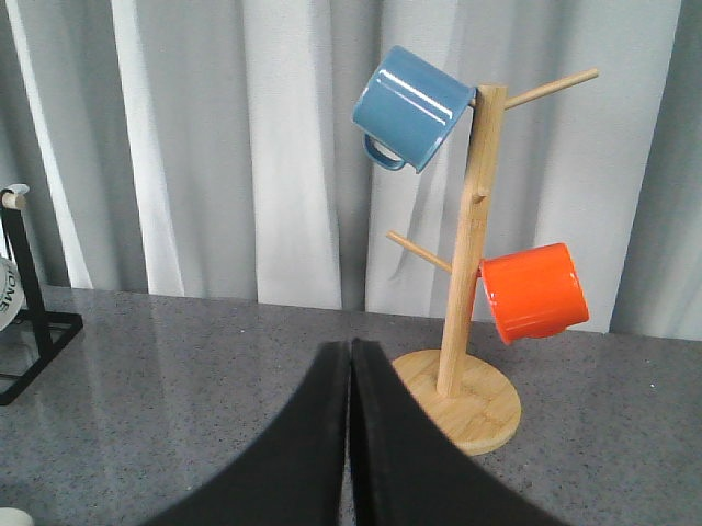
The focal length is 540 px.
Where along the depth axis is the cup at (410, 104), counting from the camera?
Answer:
Maybe 374 mm.
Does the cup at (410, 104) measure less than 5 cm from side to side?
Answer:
no
